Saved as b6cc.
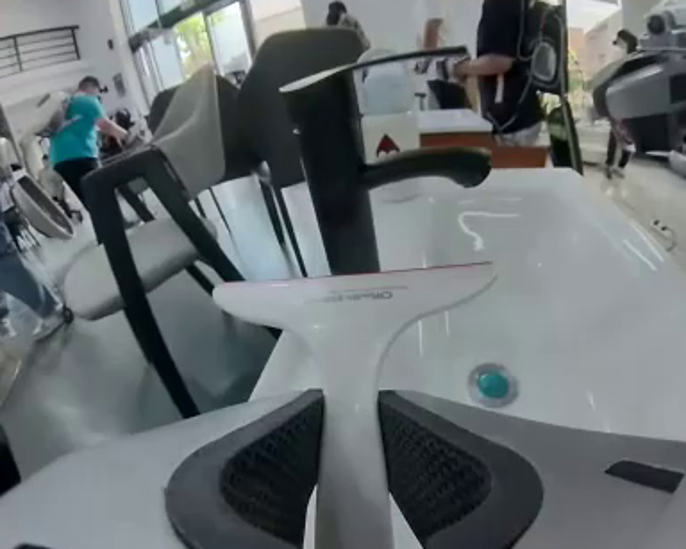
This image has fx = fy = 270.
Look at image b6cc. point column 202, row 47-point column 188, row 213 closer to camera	point column 188, row 213
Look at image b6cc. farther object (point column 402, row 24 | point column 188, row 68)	point column 188, row 68
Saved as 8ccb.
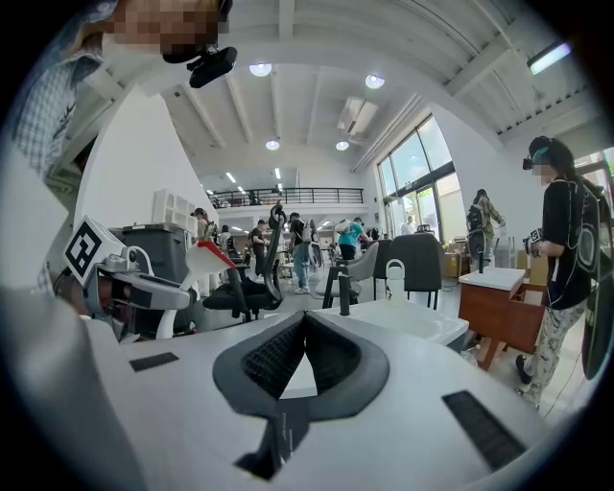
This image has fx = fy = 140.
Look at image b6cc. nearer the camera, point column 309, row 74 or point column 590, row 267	point column 590, row 267
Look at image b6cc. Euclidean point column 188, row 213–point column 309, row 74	491 mm
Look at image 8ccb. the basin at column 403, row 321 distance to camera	456 mm
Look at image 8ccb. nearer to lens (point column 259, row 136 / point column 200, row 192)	point column 200, row 192
